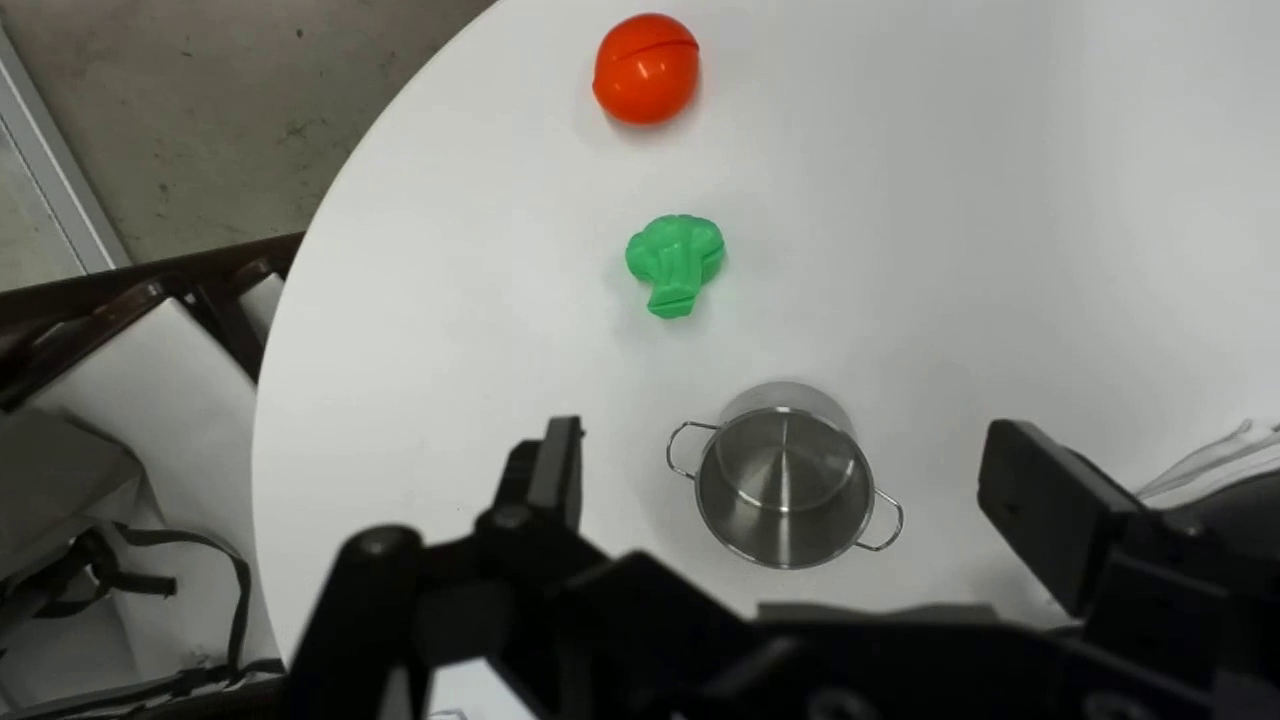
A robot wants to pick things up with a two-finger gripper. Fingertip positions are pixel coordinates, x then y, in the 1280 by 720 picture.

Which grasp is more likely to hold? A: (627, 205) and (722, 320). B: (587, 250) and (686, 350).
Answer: A

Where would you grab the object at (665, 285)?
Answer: [[649, 201], [714, 318]]

